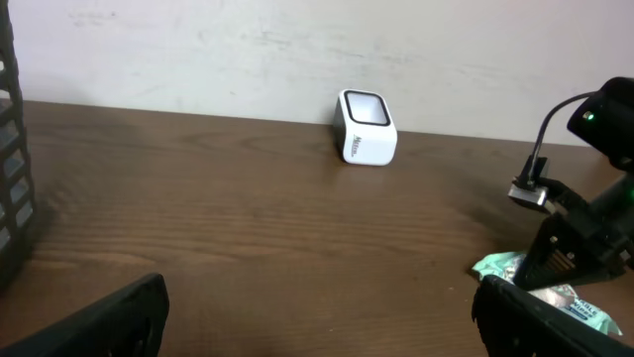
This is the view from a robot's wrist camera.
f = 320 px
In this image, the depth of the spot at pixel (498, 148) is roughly 72.6cm.
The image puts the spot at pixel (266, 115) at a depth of 60.4cm.
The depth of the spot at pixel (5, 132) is 21.6cm.
